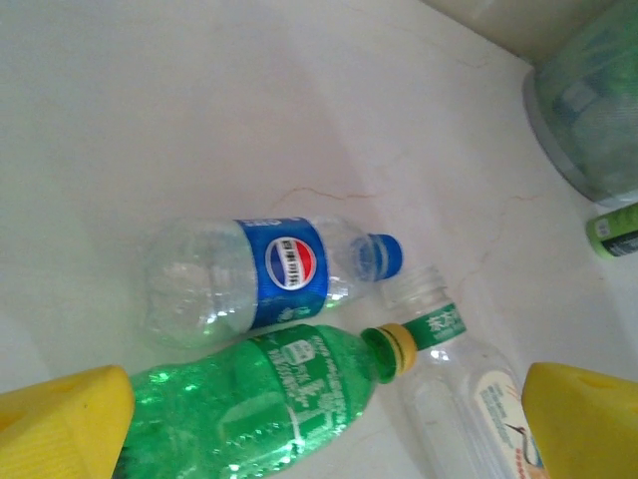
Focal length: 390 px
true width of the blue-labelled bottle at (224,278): 5.3 centimeters
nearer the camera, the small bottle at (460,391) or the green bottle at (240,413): the green bottle
